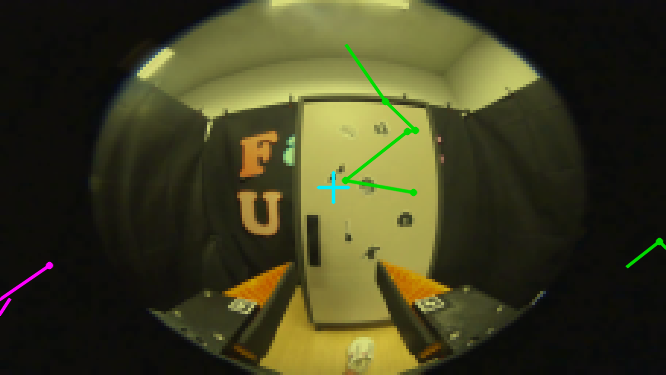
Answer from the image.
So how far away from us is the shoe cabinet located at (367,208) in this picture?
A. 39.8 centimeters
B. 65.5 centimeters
A
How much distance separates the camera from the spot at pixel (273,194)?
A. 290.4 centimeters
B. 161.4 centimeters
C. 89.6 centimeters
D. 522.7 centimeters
C
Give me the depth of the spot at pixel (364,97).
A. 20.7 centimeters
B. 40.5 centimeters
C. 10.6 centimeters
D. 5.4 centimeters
B
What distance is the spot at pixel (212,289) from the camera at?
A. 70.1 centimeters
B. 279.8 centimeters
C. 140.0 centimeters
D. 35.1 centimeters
A
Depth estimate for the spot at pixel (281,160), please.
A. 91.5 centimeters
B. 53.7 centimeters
A
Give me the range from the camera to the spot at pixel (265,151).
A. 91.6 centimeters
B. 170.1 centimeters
A
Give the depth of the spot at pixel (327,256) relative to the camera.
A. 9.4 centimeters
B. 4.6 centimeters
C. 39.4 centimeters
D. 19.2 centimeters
C
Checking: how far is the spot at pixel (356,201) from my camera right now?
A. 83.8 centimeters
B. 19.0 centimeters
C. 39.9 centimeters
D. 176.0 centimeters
C
